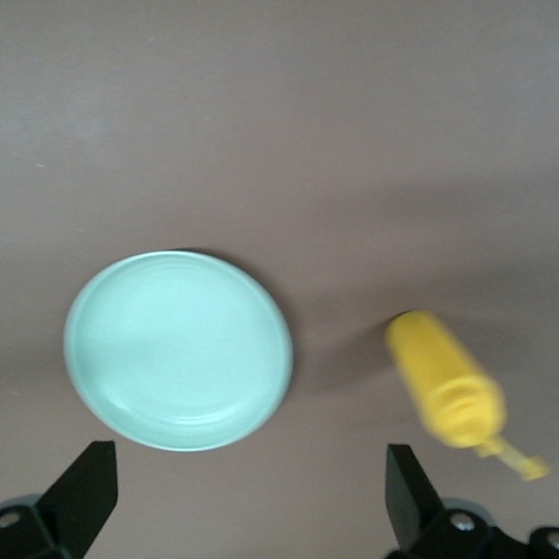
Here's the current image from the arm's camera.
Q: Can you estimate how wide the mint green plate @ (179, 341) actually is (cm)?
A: 20.4cm
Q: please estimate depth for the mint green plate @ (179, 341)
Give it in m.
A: 0.432m
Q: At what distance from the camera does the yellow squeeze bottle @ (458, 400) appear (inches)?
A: 11.5in
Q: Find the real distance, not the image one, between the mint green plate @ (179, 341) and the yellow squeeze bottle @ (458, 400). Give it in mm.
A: 254mm
